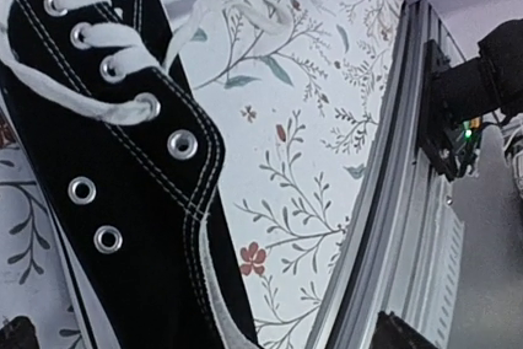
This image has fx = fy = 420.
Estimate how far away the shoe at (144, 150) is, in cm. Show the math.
True size ≈ 6.0 cm
Endpoints: (42, 189), (214, 125)
Size in the image = √((214 - 42)² + (189 - 125)²) = 184 px
Depth = focal length × true size / size in the image = 420 × 6.0 / 184 = 13.7 cm
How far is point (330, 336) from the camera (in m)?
0.219
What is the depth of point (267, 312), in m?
0.196
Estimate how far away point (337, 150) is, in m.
0.274
